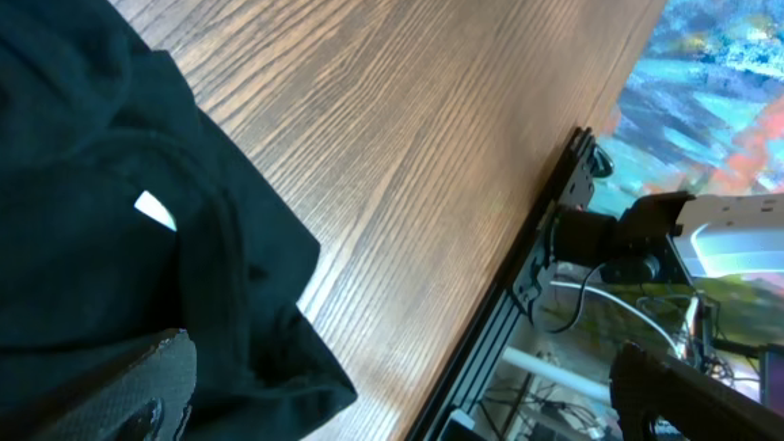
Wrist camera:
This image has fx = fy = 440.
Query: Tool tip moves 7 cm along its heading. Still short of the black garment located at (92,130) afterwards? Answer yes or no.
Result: yes
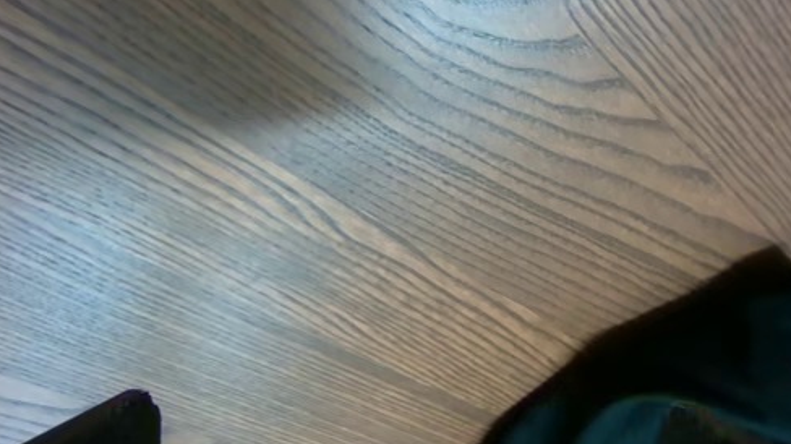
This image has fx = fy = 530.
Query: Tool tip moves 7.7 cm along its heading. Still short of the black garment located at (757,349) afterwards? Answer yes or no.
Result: yes
